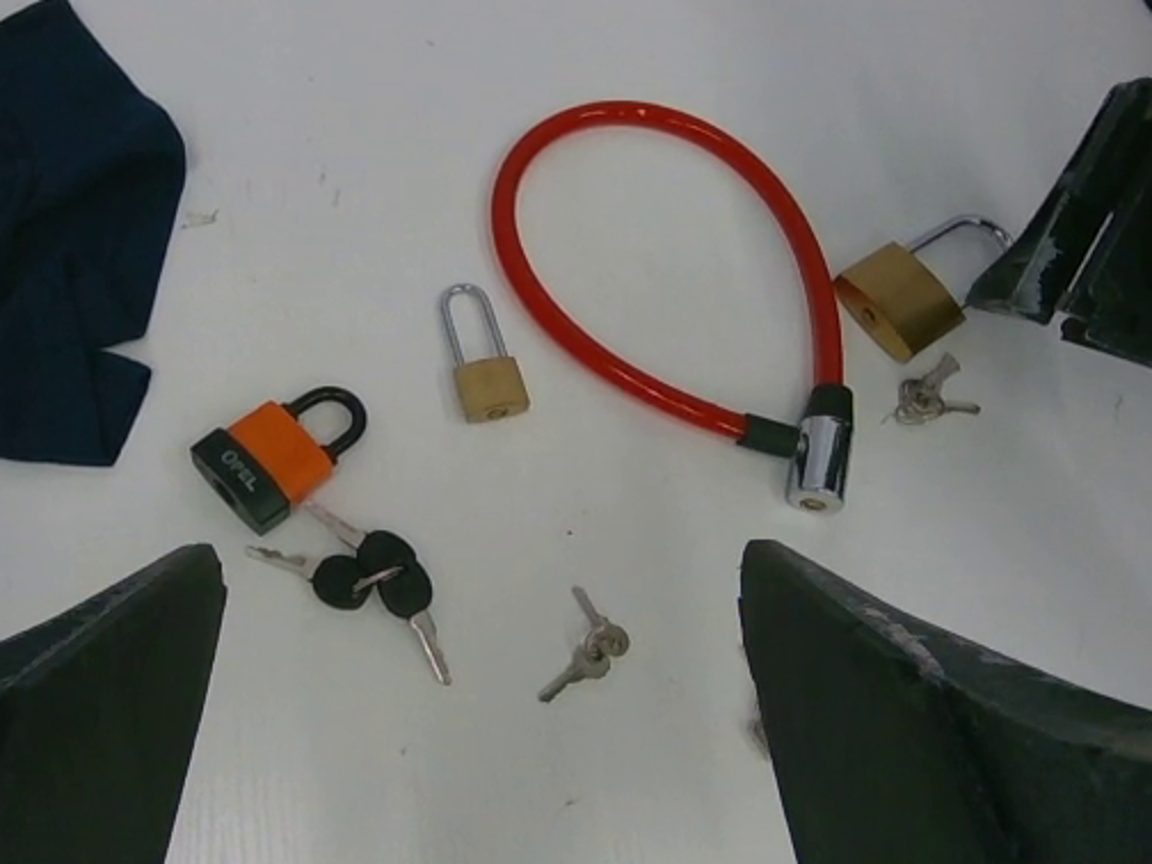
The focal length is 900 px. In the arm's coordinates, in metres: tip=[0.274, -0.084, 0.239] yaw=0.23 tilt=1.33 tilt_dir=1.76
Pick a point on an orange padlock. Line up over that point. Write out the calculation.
Orange padlock: at (277, 453)
Where the gripper would land: (408, 741)
Offset right in the picture ≈ -0.058 m
Offset up in the picture ≈ 0.110 m
Picture right, in the arm's axes = (cos(yaw), sin(yaw)) = (cos(0.23), sin(0.23)) = (0.974, 0.228)
Picture up, in the arm's axes = (-sin(yaw), cos(yaw)) = (-0.228, 0.974)
Move = offset right × picture right + offset up × picture up = -0.058 × (0.974, 0.228) + 0.110 × (-0.228, 0.974) = (-0.082, 0.094) m
Goal = tip + move = (0.274, -0.084) + (-0.082, 0.094) = (0.192, 0.010) m
Distance to move = √((-0.082)² + 0.094²) = 0.125 m
Lined up already (within 0.02 m)? 0.125 ≥ 0.02, so no
